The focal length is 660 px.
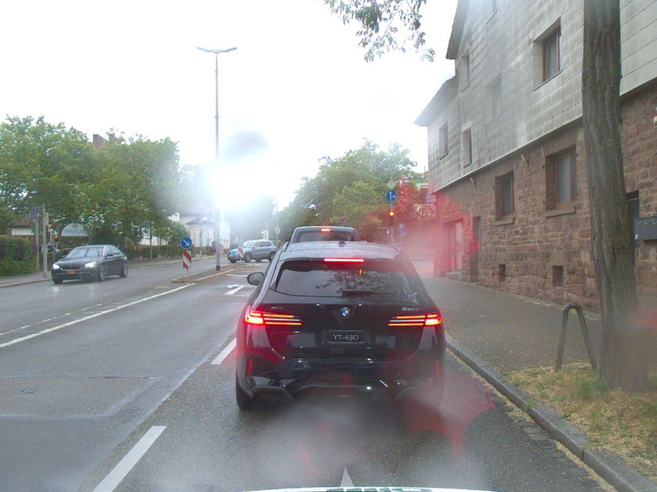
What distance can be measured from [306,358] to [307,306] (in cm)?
39

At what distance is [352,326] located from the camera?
17.3ft

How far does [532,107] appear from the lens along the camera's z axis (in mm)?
15192

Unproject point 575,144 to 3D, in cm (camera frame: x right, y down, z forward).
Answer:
(510, -200, 1359)

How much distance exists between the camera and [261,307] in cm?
532

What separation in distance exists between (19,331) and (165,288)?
32.4 ft

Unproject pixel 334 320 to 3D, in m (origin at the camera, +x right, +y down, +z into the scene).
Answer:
(0.05, 0.57, 5.29)

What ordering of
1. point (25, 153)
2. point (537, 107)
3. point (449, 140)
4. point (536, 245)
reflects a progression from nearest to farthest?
point (537, 107), point (536, 245), point (449, 140), point (25, 153)

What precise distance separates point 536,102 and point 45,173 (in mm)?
50749

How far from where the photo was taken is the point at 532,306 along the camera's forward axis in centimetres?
1378

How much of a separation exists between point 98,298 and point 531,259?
11349mm

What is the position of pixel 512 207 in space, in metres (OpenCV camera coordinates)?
(5.10, -1.02, 18.23)

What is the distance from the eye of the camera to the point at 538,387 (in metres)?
6.55

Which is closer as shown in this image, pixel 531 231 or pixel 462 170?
pixel 531 231

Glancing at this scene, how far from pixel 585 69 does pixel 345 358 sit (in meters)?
3.36

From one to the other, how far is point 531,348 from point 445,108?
16729 millimetres

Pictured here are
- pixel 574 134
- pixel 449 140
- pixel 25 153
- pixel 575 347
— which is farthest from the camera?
pixel 25 153

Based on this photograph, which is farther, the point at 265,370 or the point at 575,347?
the point at 575,347

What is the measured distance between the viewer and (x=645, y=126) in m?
10.8

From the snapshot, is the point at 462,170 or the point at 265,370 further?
the point at 462,170

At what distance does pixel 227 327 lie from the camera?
209 inches

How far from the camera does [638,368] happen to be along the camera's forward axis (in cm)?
687

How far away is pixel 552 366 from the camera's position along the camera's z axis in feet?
24.4
